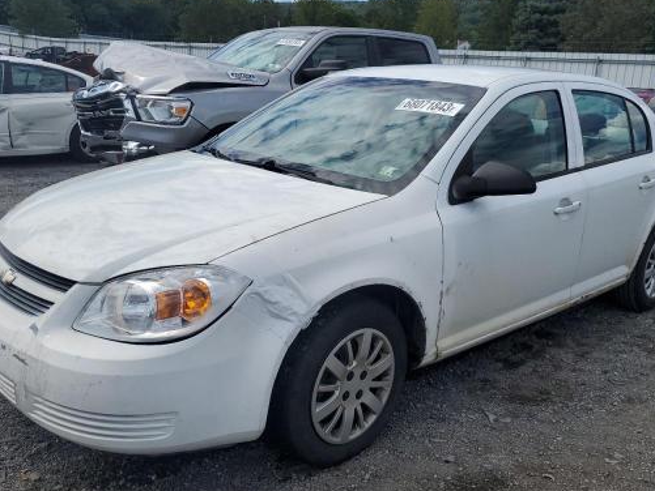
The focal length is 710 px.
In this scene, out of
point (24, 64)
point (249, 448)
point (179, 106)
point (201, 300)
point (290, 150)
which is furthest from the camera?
point (24, 64)

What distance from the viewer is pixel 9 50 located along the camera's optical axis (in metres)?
41.4

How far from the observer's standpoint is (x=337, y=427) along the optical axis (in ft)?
9.72

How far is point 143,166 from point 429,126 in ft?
5.02

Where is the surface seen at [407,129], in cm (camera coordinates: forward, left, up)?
(351, -39, 57)

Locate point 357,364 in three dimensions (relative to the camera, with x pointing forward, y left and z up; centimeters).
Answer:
(294, -13, -50)

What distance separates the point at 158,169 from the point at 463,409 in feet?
6.49

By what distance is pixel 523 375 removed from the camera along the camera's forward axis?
394 cm

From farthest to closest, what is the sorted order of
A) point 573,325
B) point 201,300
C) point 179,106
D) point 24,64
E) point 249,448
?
point 24,64 > point 179,106 > point 573,325 > point 249,448 > point 201,300

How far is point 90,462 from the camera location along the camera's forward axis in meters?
2.97

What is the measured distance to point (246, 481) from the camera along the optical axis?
288 centimetres

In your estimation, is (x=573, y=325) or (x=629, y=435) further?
(x=573, y=325)

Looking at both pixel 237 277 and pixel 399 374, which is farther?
pixel 399 374

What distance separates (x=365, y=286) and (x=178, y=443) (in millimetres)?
936

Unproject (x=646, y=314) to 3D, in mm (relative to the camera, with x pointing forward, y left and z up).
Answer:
(4993, -2277, -490)

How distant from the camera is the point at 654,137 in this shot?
483 centimetres

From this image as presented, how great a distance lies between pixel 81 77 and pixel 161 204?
8.17 m

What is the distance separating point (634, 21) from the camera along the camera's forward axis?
194 ft

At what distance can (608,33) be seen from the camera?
5837 centimetres

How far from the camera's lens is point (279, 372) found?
2.69m

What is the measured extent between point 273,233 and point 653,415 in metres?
2.22

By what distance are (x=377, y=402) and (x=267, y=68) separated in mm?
5383
